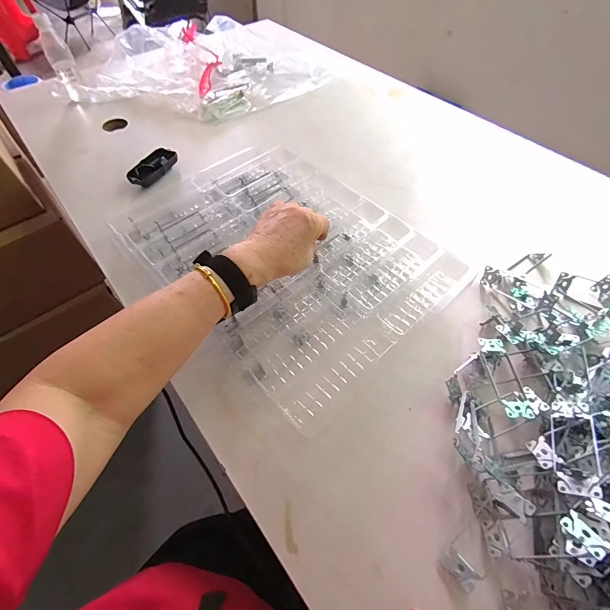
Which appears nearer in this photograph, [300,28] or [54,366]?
[54,366]

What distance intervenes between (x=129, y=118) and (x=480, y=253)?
0.852 metres

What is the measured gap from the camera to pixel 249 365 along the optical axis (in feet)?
1.394

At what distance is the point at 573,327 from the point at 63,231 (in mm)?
994

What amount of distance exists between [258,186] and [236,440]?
1.388 feet

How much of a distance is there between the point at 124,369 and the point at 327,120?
71.8 cm

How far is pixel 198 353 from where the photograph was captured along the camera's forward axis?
46.9 cm

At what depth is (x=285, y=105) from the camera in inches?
33.05

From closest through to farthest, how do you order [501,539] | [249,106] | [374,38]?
[501,539]
[249,106]
[374,38]

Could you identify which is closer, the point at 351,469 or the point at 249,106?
the point at 351,469

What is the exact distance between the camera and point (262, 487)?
0.379 metres

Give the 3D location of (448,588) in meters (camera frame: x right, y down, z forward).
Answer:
(0.139, 0.275, 0.325)

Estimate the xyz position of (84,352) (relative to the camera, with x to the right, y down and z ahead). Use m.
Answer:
(-0.191, 0.041, 0.290)

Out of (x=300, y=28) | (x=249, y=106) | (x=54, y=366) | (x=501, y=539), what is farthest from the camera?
(x=300, y=28)

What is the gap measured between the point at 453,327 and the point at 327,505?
0.292 m

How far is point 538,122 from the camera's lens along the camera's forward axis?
1.333 m

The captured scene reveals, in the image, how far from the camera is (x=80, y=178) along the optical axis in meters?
0.693

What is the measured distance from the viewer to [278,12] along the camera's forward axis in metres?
2.022

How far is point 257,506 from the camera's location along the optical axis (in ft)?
1.210

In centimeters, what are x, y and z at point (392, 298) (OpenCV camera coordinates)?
(12.4, -1.0, 47.7)

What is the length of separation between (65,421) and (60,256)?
28.34 inches

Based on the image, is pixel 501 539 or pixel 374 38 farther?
pixel 374 38

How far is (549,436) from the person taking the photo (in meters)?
0.365
